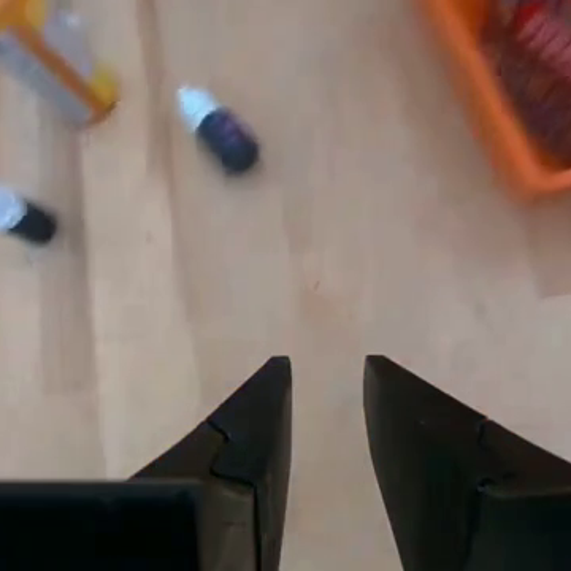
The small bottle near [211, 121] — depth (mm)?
221 millimeters
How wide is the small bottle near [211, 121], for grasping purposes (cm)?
1.8 centimeters
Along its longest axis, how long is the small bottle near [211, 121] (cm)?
4.9 centimeters
